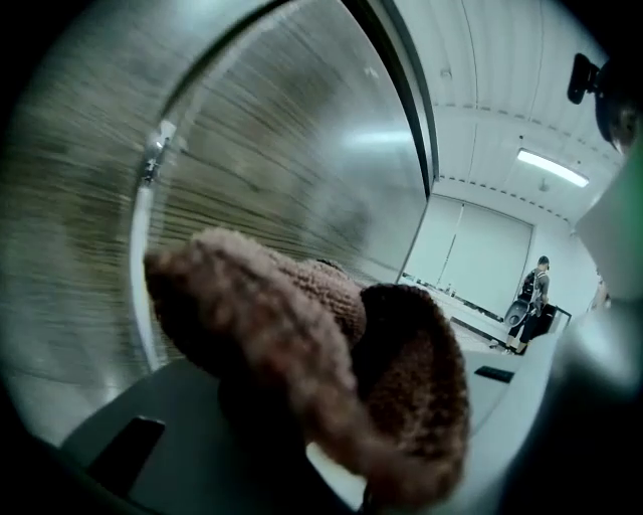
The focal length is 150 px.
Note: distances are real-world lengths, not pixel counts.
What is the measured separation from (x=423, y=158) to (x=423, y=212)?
0.13 meters

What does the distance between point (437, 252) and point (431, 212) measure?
0.98m

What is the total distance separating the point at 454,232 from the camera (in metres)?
2.77

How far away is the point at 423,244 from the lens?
319.1cm

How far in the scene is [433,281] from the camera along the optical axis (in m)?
2.93

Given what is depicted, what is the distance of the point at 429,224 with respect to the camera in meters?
3.15

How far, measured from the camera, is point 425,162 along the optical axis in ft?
0.70

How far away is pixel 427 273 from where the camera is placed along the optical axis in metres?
3.04

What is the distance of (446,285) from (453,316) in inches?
26.58

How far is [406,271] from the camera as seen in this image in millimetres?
3353

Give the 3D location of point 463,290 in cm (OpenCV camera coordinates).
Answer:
(290.2, 70.4, 249.1)

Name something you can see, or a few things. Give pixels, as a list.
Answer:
- cloth (322,351)

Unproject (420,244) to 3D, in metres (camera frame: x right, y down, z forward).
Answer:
(2.248, -0.273, 3.232)

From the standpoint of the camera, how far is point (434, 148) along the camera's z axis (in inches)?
8.59
